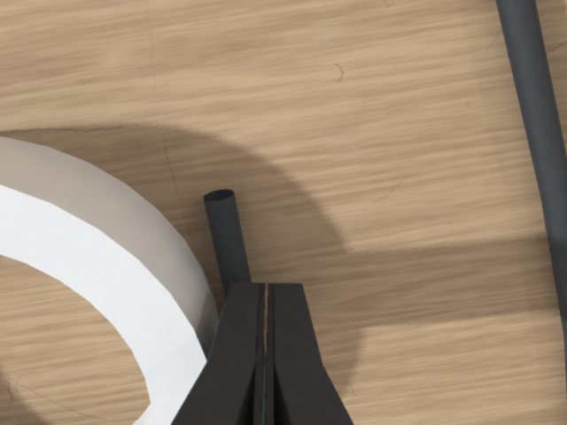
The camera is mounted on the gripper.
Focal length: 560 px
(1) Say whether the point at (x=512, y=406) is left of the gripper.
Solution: no
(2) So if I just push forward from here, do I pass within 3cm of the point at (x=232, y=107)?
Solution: no
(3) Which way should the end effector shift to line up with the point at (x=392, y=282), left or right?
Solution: right
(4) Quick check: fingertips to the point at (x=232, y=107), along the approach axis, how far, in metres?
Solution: 0.008m
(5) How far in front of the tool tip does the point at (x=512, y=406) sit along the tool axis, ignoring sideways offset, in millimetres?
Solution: 15mm
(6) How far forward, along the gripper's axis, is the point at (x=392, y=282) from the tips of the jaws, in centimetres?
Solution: 1.2cm
